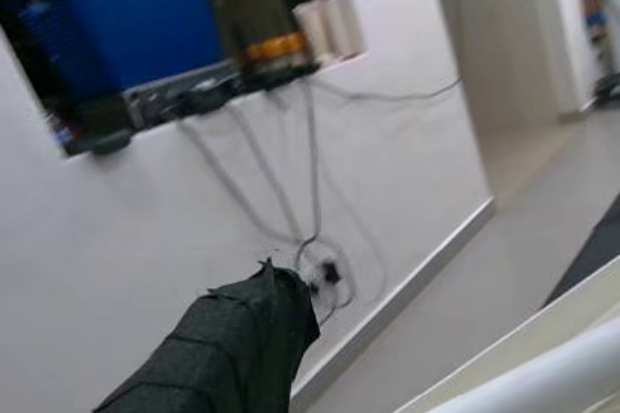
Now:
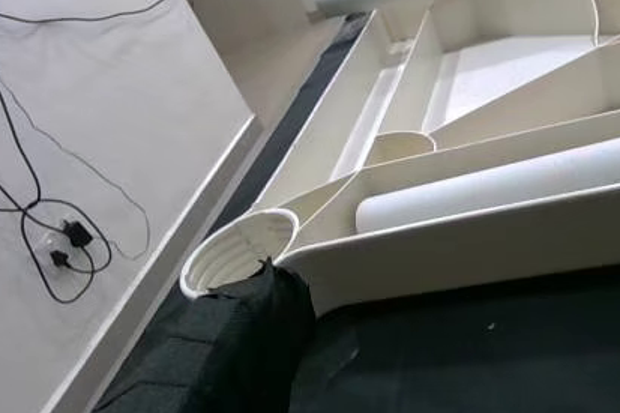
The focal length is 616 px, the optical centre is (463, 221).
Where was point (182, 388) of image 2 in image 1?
on the gripper
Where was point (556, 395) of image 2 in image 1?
out of view
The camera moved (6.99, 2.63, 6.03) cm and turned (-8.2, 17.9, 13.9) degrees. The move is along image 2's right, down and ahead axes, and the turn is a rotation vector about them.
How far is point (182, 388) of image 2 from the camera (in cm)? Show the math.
Same point in image 1: it moves with the camera, so can't triangulate
Estimated depth ≈ 6.6 cm
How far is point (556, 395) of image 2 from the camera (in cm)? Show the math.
Same point in image 1: out of view, so can't triangulate
Estimated depth ≈ 17.5 cm
